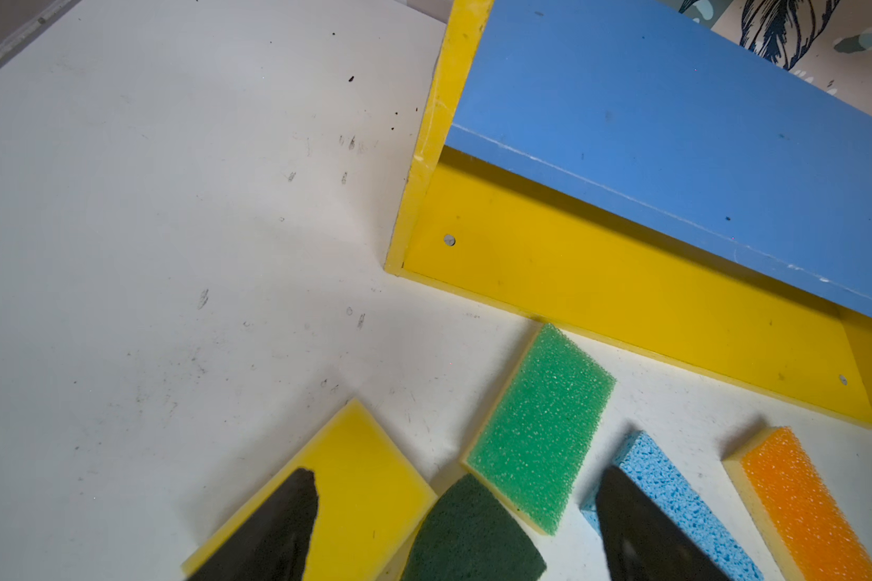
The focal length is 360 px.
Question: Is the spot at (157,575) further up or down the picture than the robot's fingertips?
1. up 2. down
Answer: 2

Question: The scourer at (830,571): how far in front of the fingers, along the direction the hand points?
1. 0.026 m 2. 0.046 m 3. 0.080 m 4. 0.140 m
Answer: 3

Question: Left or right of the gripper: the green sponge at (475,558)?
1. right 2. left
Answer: 1

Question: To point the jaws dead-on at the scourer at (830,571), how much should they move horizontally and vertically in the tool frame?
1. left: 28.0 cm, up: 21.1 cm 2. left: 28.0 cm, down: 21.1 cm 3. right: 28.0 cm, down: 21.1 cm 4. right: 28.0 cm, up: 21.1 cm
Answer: 3

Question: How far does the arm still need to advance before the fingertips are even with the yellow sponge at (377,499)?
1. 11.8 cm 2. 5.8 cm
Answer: 2

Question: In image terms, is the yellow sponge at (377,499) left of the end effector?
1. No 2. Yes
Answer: 2

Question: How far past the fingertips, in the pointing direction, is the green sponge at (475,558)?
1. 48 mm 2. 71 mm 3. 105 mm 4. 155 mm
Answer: 1

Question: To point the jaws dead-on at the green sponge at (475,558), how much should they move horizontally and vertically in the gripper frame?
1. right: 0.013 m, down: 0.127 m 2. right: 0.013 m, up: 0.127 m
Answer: 1

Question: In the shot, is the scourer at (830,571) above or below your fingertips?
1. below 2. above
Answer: 1

